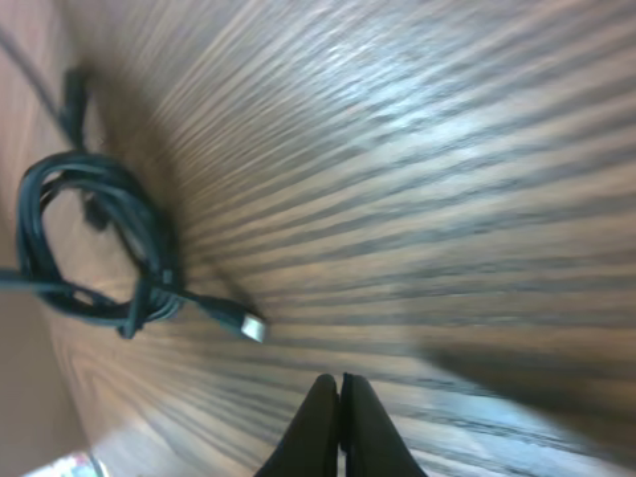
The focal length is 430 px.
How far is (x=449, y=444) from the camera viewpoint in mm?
99

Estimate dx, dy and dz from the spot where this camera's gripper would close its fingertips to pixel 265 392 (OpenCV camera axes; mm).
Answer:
(-25, 25, 72)

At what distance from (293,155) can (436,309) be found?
0.053 metres

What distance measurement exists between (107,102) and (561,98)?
0.202 metres

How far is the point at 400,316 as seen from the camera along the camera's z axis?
9.9cm

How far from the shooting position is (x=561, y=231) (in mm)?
66

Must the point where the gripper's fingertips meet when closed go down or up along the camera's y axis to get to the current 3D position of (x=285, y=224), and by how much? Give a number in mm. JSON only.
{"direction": "up", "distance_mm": 39}

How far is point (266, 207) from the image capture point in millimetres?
129

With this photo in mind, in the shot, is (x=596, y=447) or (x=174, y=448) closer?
(x=596, y=447)

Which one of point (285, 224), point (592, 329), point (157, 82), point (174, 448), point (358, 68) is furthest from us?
point (174, 448)

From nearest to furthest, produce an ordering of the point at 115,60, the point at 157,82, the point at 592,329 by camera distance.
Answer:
the point at 592,329 < the point at 157,82 < the point at 115,60

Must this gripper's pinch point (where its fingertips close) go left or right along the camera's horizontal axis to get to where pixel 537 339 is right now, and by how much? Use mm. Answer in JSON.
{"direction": "right", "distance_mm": 34}

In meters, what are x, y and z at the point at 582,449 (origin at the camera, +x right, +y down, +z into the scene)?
(0.047, 0.038, 0.074)

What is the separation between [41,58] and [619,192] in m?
0.319

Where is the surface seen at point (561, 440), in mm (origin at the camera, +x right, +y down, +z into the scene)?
(45, 37, 76)

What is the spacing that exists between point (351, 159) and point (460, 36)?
35 millimetres

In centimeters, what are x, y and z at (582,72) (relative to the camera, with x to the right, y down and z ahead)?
(3.7, -2.3, 5.8)

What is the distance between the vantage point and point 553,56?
0.060 meters

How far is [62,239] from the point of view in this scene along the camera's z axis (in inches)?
14.81

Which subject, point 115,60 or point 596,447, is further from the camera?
point 115,60

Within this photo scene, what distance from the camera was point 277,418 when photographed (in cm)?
16.5

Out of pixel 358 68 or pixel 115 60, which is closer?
pixel 358 68

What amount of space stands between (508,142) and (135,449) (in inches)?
18.87

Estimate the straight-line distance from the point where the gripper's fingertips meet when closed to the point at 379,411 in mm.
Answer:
23

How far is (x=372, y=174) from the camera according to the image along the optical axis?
93mm

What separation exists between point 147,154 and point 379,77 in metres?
0.133

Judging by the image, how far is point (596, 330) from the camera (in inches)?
2.60
